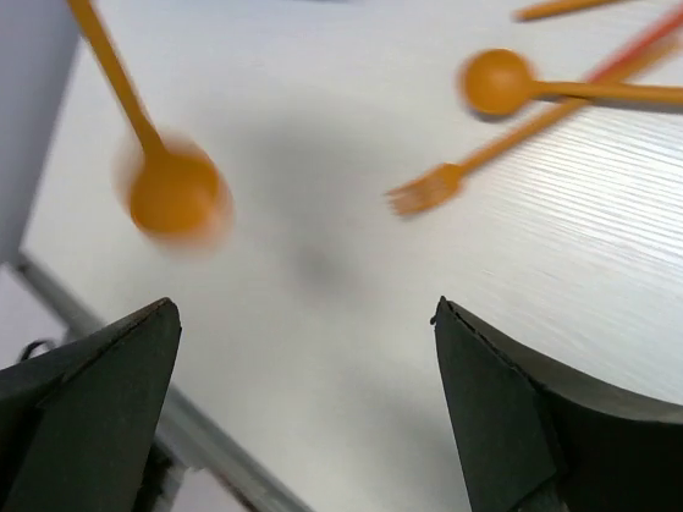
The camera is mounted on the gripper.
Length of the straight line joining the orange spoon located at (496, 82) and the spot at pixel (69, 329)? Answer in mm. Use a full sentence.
The distance from the orange spoon located at (496, 82) to the spot at pixel (69, 329) is 502 millimetres.
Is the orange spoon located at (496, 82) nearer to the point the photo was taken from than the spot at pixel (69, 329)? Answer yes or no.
yes
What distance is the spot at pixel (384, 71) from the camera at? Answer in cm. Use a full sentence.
The z-distance from the camera to the spot at pixel (384, 71) is 34.5 centimetres.
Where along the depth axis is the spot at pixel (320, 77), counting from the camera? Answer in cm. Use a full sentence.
Measured from the camera, the spot at pixel (320, 77) is 37.4 centimetres away.
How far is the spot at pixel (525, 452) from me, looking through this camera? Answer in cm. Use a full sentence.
The camera is separated from the spot at pixel (525, 452) by 8.4 centimetres.
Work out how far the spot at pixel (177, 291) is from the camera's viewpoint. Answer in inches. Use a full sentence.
From where the picture was taken, the spot at pixel (177, 291) is about 17.4 inches away.
